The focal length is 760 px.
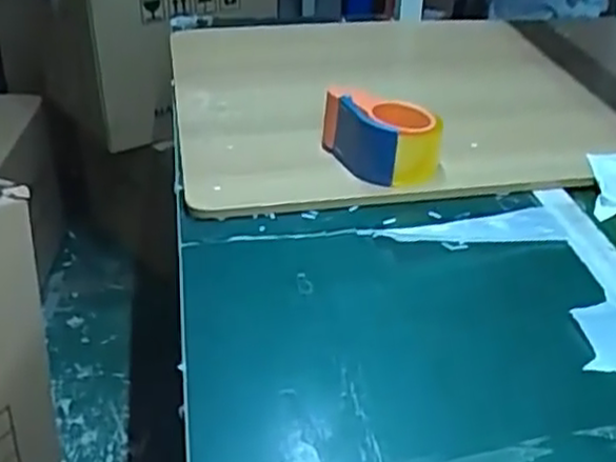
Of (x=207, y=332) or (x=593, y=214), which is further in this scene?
(x=593, y=214)

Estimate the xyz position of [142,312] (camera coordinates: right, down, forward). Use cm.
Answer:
(-38.3, 18.9, 178.4)

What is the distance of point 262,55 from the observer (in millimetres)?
1242

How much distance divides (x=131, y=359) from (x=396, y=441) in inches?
51.25

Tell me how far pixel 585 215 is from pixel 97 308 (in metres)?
1.35

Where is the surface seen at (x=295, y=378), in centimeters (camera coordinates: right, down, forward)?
(-1.0, 12.1, 62.2)

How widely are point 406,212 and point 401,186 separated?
4.5cm

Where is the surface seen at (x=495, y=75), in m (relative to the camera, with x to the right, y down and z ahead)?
(0.292, -0.243, 1.167)

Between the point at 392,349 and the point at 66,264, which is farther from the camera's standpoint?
the point at 66,264

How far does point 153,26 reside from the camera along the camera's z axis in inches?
66.81

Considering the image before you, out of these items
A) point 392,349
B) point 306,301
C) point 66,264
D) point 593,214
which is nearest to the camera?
point 392,349

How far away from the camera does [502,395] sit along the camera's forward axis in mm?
597

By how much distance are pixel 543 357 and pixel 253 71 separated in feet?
2.39

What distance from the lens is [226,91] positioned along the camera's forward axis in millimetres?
1092

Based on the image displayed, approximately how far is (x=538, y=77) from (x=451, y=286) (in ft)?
1.73

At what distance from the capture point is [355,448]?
55.7 centimetres

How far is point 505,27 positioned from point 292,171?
680mm

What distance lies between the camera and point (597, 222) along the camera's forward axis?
830 millimetres

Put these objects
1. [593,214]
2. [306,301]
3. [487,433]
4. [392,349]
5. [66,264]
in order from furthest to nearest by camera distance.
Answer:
[66,264] > [593,214] > [306,301] > [392,349] > [487,433]

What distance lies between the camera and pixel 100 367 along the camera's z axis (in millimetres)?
1705

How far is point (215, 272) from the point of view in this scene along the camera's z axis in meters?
0.76

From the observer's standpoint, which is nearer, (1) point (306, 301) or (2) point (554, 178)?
(1) point (306, 301)

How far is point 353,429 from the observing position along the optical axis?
22.61 inches
